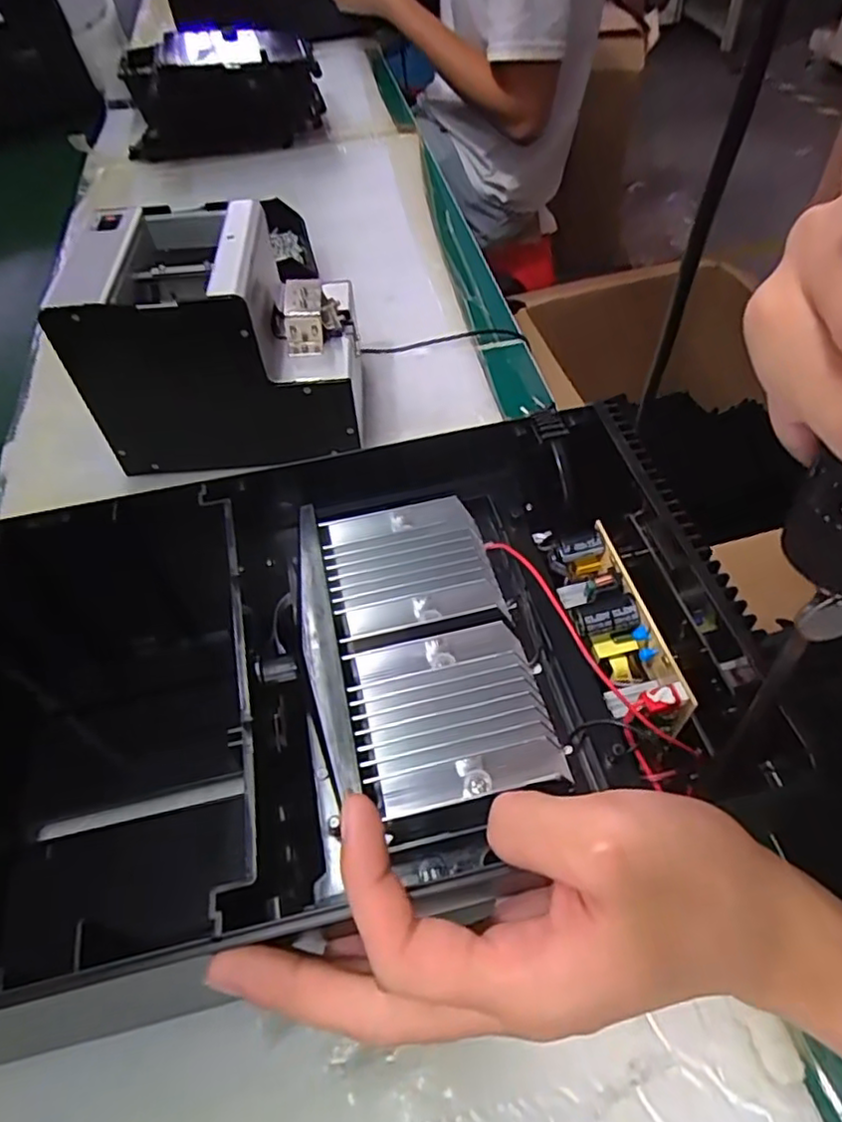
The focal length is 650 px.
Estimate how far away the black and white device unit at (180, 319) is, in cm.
47.2
